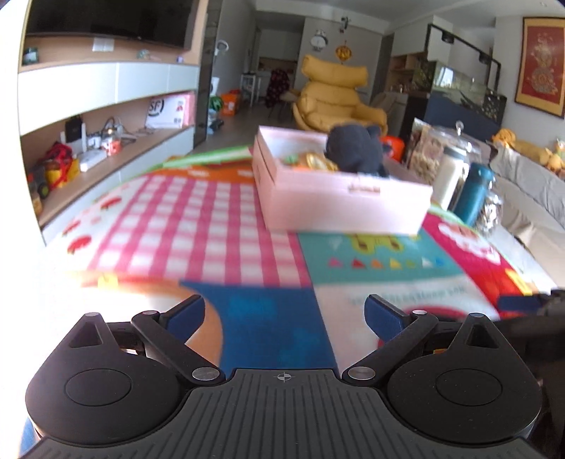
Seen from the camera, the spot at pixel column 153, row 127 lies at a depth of 174.2 centimeters.
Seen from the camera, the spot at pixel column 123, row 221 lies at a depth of 23.7 centimeters.
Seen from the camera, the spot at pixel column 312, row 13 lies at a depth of 396.4 centimeters.
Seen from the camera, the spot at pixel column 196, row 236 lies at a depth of 24.2 centimeters.
